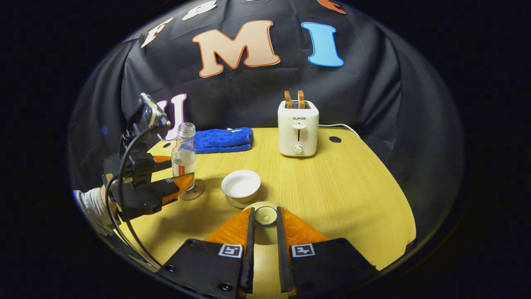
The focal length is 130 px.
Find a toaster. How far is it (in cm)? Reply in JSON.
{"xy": [297, 118], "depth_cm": 34.6}
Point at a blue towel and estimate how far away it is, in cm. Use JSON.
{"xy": [214, 140], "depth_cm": 56.0}
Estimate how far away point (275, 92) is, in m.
0.554
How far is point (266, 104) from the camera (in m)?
0.599
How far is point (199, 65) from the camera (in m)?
0.459
